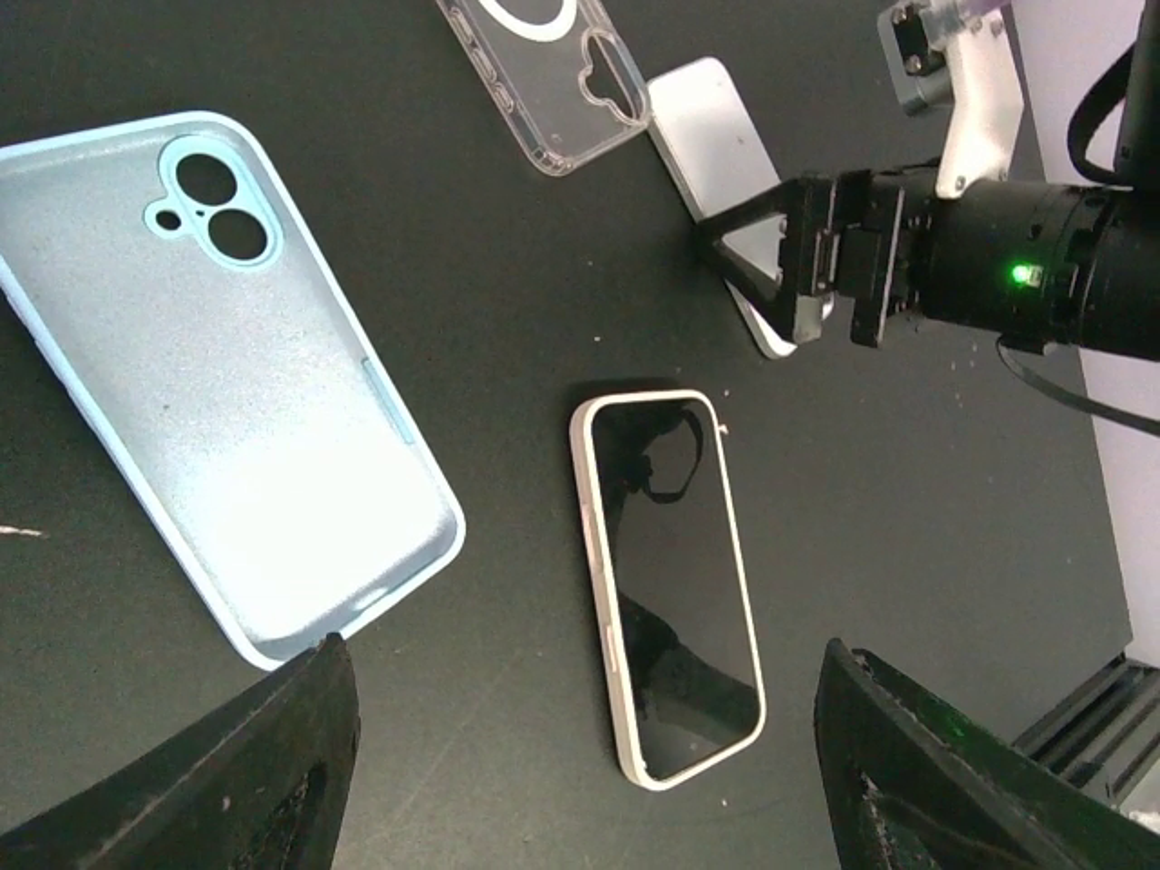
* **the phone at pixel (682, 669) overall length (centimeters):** 15.0
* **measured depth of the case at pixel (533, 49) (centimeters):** 28.5
